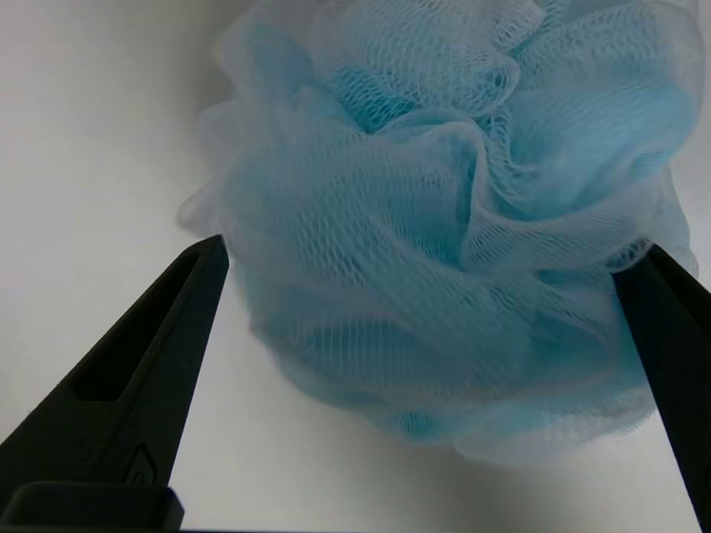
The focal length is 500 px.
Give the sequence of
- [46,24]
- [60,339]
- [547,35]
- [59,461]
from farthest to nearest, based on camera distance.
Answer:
[60,339], [46,24], [547,35], [59,461]

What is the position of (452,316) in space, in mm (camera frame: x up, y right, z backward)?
(-11, 21, -106)

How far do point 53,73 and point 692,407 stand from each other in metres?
0.248

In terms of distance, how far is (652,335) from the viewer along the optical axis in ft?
0.337

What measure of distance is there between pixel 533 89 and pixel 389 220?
1.64 inches

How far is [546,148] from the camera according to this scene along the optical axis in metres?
0.103

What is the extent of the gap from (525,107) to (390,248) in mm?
42

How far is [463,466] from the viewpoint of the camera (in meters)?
0.240

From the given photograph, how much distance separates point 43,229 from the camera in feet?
0.750

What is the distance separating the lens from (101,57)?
20.7 cm

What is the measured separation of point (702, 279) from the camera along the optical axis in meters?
0.207

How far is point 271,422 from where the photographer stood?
240mm

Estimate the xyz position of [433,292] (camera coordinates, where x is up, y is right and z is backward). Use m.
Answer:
(-0.006, 0.017, -0.105)

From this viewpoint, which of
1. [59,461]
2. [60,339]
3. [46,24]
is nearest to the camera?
[59,461]

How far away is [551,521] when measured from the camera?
24.4 centimetres

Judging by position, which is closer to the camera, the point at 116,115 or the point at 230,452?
the point at 116,115

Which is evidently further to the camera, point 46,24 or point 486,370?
point 46,24

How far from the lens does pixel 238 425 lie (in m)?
0.242

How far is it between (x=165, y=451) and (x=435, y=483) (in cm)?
18.7

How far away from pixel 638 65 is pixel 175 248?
0.621 feet

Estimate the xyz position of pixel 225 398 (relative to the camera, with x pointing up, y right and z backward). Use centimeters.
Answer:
(-6.3, -6.2, -24.0)

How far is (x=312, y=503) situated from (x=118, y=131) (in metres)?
0.198

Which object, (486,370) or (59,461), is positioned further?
(486,370)
